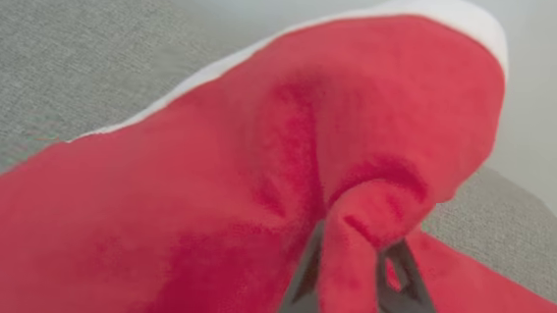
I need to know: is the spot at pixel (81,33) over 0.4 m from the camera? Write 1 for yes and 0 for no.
0
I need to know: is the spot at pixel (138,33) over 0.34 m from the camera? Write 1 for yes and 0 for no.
0
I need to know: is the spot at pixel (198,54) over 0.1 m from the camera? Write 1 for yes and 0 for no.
1
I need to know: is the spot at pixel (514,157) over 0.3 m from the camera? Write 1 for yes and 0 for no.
1
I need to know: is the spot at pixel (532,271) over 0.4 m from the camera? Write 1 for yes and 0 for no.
0
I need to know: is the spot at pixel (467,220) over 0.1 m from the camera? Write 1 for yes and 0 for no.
1
